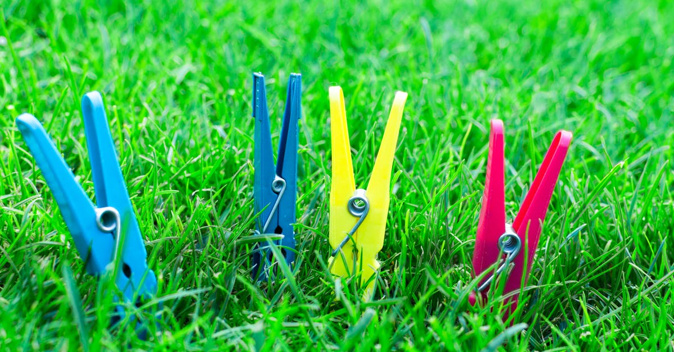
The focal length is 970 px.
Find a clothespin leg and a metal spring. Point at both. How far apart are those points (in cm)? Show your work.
Clothespin leg: at (380, 195), depth ≈ 32.9 cm
Metal spring: at (508, 250), depth ≈ 32.8 cm
Difference across the image ≈ 4.7 cm
Depth difference = 32.9 − 32.8 = 0.1 cm
Distance = √(difference across the image² + depth difference²) = √(4.7² + 0.1²) = 4.7 cm
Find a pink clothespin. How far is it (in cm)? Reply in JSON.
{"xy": [524, 222], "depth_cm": 32.6}
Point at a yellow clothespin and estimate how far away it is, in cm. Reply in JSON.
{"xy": [360, 204], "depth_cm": 33.2}
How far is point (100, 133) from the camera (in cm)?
29.5
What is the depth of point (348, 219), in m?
0.334
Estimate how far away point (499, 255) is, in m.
0.319
